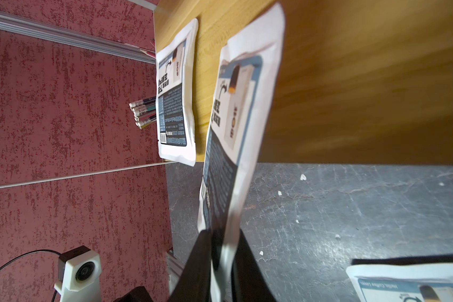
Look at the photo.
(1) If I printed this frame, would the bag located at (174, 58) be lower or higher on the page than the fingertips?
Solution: higher
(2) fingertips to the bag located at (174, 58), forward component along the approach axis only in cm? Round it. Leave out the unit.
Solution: 14
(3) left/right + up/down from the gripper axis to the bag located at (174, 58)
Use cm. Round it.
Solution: left 5, up 7
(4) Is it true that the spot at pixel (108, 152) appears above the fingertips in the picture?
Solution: yes
